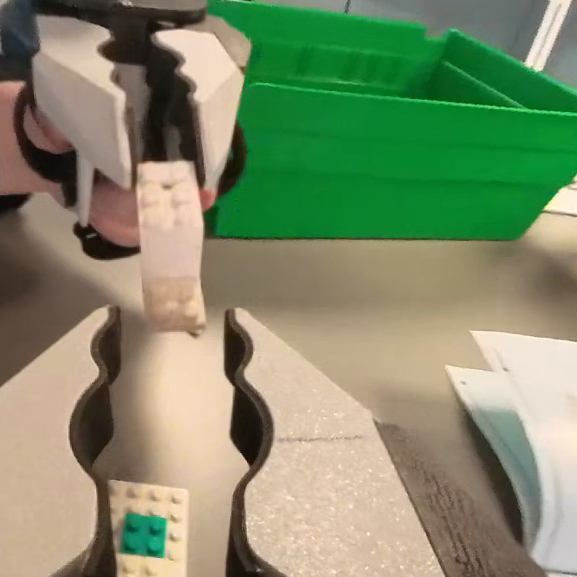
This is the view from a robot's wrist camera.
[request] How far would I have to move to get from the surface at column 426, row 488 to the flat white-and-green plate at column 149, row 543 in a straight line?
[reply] Around 0.134 m.
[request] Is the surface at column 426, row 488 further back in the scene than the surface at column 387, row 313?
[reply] No.
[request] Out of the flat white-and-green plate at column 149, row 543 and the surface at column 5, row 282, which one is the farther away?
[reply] Looks like the surface at column 5, row 282.
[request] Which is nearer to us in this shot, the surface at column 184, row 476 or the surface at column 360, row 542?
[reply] Going with the surface at column 360, row 542.
